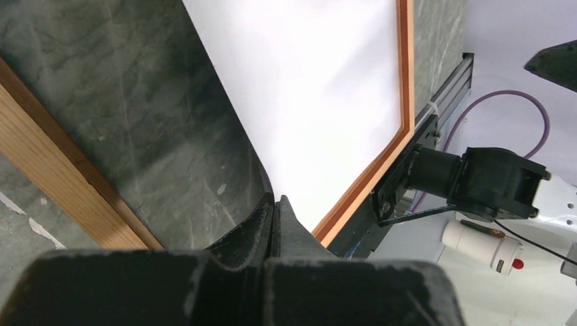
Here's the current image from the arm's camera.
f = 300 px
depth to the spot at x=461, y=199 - 37.9 centimeters
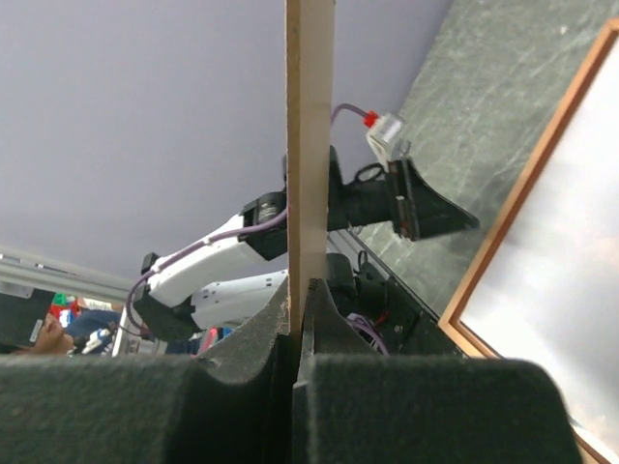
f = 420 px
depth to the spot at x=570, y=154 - 49.6 centimeters
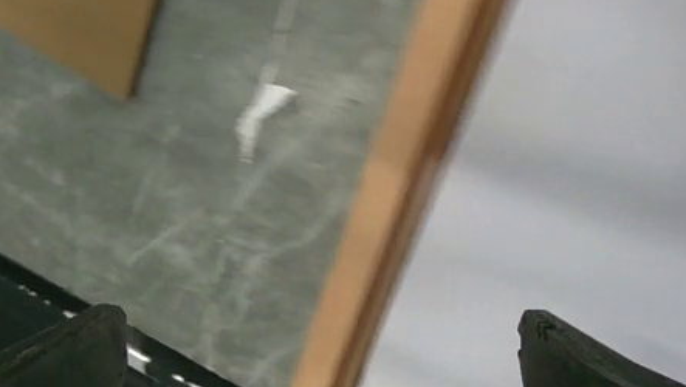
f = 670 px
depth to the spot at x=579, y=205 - 21.1 centimeters
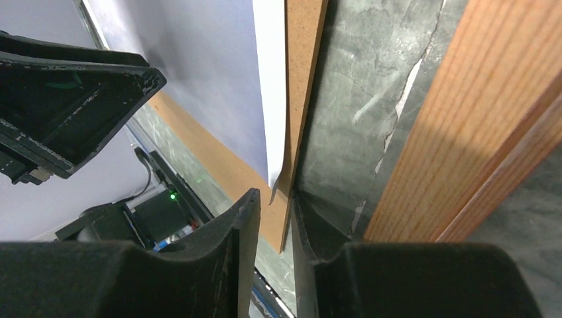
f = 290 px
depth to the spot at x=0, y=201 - 52.6 centimeters
